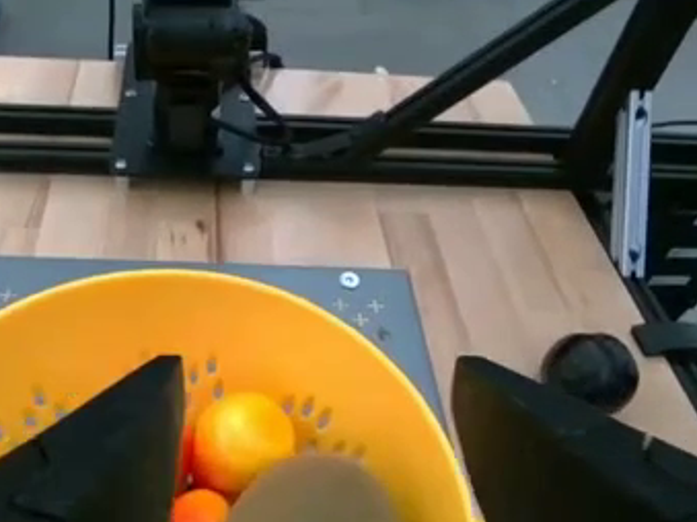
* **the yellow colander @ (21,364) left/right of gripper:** left
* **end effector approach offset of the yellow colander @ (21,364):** 7.7 centimetres
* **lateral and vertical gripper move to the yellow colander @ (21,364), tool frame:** left: 8.1 centimetres, down: 3.6 centimetres
